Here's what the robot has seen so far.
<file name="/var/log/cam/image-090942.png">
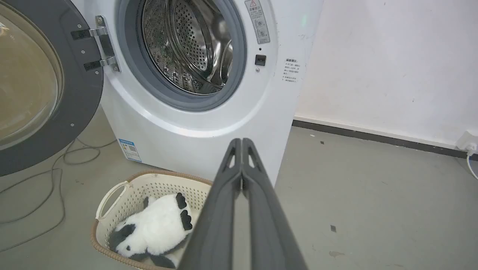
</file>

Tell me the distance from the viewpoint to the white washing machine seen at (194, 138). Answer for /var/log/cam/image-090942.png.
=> I'd estimate 570 mm.
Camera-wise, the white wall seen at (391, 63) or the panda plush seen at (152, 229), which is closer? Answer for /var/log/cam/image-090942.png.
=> Going with the panda plush.
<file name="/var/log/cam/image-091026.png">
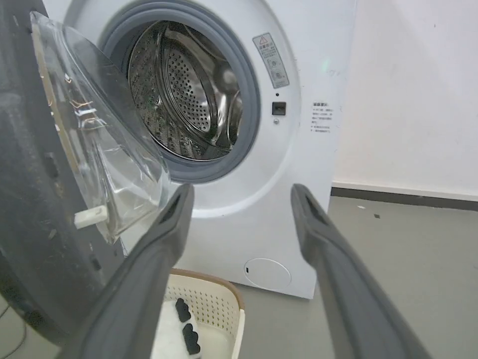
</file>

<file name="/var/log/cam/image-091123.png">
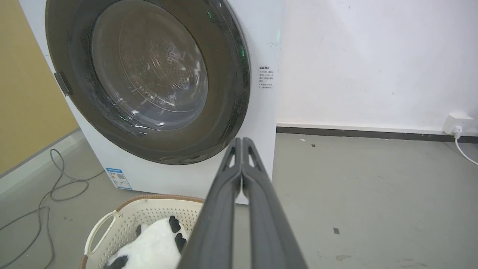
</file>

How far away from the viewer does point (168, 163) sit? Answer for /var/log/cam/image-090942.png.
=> Somewhere near 692 mm.
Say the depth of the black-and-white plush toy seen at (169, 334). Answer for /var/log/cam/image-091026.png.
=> About 441 mm.
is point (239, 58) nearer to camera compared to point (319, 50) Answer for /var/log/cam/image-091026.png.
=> no
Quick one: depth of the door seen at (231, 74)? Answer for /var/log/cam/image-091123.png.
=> The depth is 353 mm.
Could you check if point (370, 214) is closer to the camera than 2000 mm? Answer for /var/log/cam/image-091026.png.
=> yes
